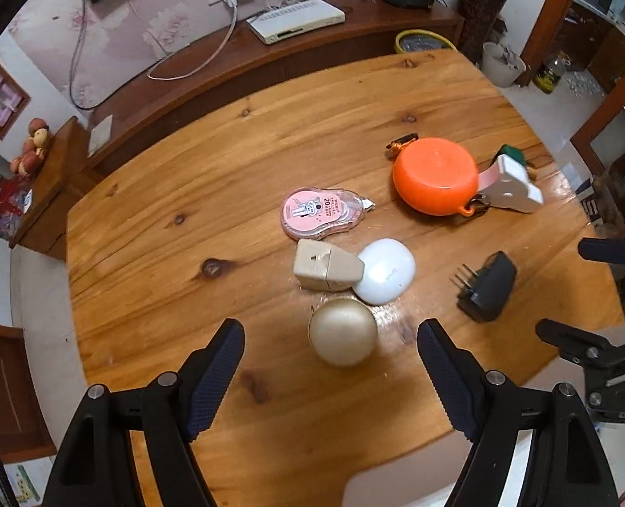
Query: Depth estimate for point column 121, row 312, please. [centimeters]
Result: 23.8 cm, roughly.
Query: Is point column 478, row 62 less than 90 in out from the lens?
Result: yes
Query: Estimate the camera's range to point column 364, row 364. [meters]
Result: About 0.204 m from the camera.
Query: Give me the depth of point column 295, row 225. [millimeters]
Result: Roughly 222 mm.
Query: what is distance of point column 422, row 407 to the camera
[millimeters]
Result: Maybe 187 mm.
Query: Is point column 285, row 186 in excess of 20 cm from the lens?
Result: yes
